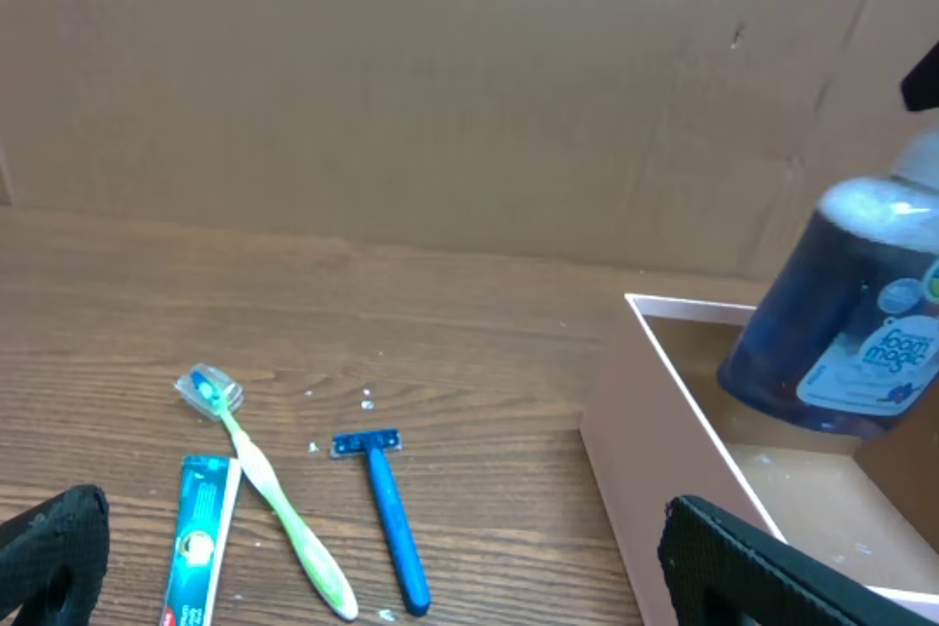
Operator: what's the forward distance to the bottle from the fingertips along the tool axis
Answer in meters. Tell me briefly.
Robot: Approx. 0.124 metres.
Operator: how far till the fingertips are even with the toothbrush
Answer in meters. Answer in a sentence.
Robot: That'd be 0.218 metres.
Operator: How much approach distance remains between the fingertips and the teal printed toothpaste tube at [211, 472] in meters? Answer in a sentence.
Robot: It's 0.164 metres.
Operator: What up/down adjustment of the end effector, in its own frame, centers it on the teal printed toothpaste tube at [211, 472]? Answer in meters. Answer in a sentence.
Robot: You'd move 0.137 metres down.
